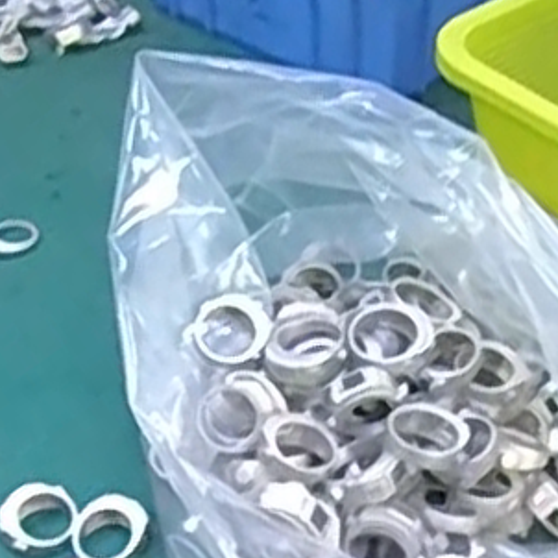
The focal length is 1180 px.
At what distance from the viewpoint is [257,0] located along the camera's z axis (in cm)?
65.7

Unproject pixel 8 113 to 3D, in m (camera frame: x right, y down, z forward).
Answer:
(-0.141, -0.087, 0.628)

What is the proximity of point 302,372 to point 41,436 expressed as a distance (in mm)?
117

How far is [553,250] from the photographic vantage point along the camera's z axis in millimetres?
346

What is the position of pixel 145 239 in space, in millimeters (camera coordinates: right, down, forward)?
(-46, -14, 412)

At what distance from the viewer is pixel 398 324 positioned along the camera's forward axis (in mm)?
403

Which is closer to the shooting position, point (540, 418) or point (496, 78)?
point (540, 418)

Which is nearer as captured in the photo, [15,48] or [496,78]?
[496,78]

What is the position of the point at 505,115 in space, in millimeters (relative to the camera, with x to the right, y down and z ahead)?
(104, -75, 534)

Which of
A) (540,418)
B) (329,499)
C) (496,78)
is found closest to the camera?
(329,499)

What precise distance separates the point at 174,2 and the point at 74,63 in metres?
0.081

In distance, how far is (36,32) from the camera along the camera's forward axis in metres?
0.685

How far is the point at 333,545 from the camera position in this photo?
367mm

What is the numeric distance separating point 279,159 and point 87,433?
12.4 centimetres

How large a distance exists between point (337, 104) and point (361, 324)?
77 mm

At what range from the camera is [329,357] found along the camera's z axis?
39.2 cm

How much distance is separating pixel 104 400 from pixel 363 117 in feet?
0.511

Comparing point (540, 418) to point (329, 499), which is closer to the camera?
point (329, 499)

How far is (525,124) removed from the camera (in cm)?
53.6

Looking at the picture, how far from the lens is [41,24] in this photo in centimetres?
69.1

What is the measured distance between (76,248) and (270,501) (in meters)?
0.221

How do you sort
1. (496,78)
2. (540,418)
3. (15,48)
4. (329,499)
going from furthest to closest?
(15,48)
(496,78)
(540,418)
(329,499)

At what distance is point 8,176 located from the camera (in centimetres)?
57.7
